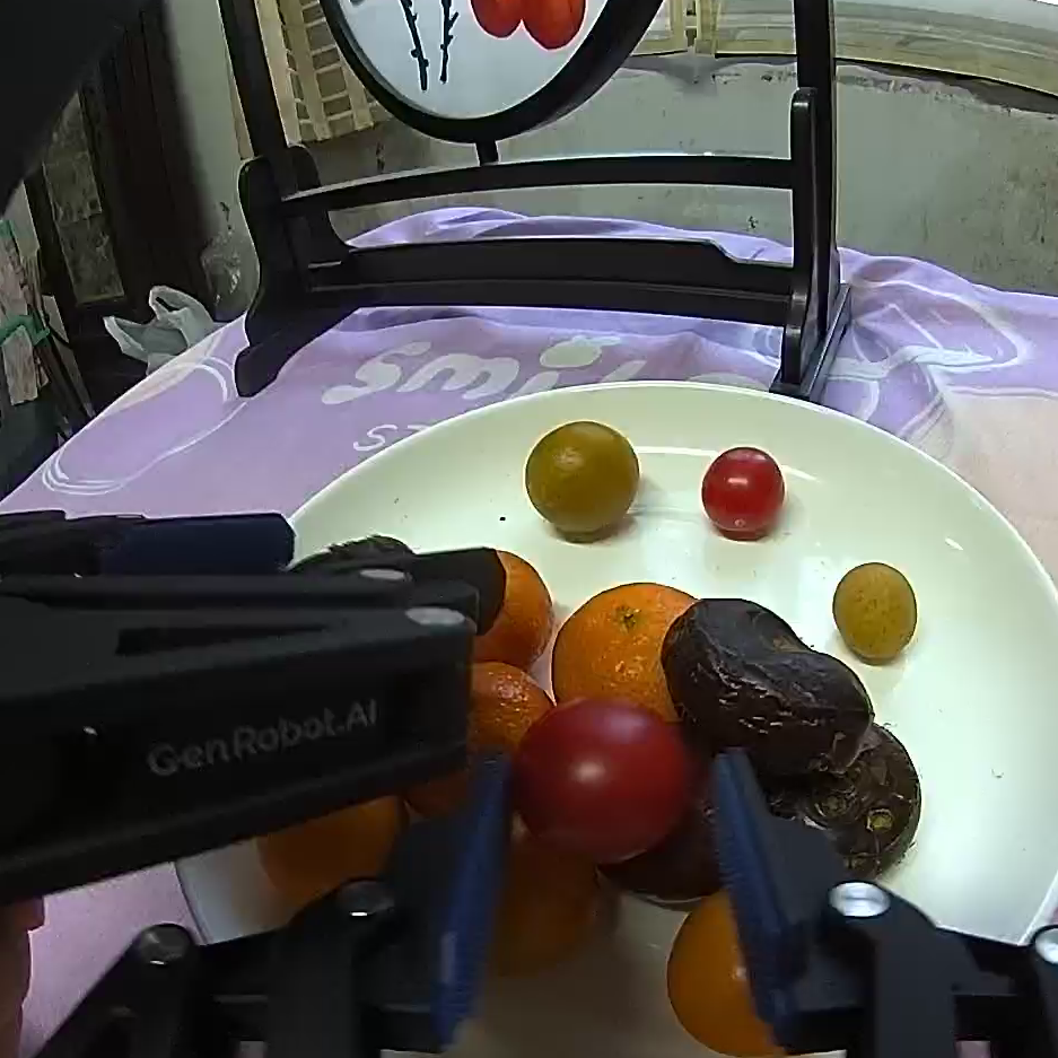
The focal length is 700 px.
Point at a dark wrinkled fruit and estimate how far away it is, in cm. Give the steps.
Pixel: (745, 681)
Edge pixels: (671, 629), (853, 760)
Size in pixels = sqrt((853 - 671)^2 + (760 - 629)^2) = 224 px
True size: about 4.5 cm
Distance from the camera = focal length * true size / size in pixels = 700 * 4.5 / 224 = 14.1 cm
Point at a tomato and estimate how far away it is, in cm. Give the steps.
Pixel: (601, 772)
Edge pixels: (523, 739), (681, 818)
Size in pixels = sqrt((681 - 523)^2 + (818 - 739)^2) = 177 px
True size: about 2.9 cm
Distance from the camera = focal length * true size / size in pixels = 700 * 2.9 / 177 = 11.5 cm
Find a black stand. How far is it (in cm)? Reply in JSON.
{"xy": [318, 278], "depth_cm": 40.8}
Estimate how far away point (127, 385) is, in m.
1.309
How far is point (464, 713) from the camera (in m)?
0.082
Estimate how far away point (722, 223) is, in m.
0.873
